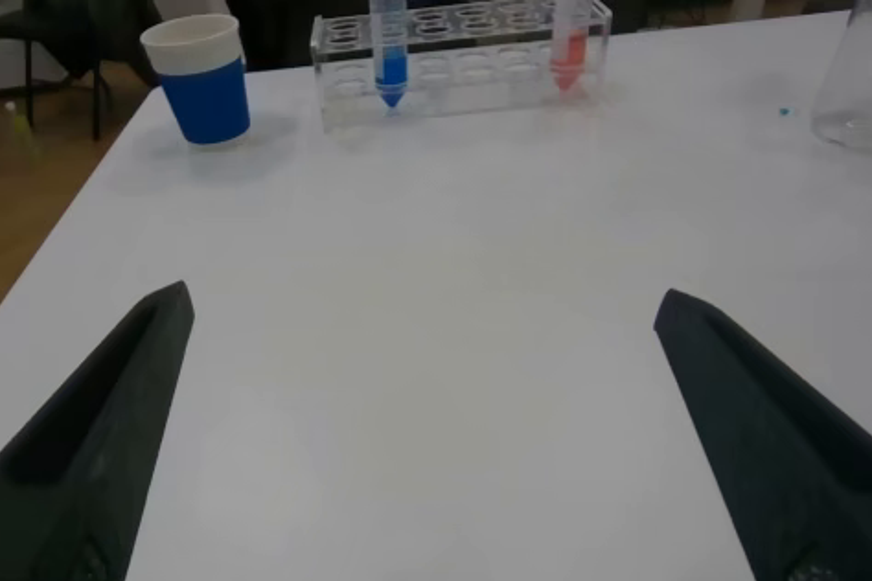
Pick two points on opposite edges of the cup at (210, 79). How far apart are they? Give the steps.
Physical size ≈ 6.3 cm
Edge pixels: (162, 85), (243, 75)
Size in the image = √((243 - 162)² + (85 - 75)²) = 82 px
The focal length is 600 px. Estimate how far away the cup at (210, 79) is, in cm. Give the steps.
Distance = focal length · physical size / size in the image = 600 · 6.3 / 82 = 46.1 cm
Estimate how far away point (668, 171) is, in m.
0.42
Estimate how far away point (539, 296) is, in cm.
33.3
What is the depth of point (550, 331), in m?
0.31
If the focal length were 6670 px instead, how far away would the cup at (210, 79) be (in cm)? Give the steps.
Distance = focal length · physical size / size in the image = 6670 · 6.3 / 82 = 512.5 cm
